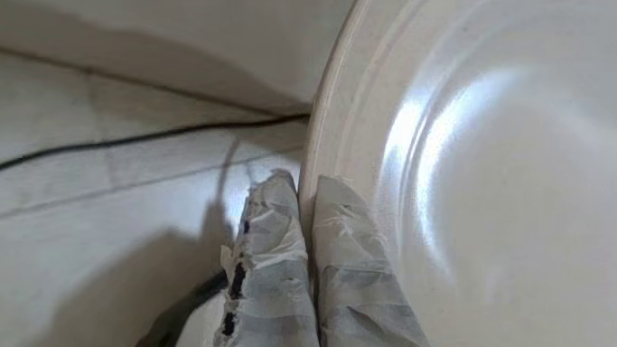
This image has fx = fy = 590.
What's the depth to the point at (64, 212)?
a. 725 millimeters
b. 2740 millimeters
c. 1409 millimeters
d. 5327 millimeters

a

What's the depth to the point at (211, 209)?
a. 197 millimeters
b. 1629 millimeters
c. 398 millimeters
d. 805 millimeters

d

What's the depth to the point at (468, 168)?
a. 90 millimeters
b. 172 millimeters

b

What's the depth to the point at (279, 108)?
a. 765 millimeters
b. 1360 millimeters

a

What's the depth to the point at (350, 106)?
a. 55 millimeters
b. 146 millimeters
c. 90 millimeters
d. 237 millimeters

b

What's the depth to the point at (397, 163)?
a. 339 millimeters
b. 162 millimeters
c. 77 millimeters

b

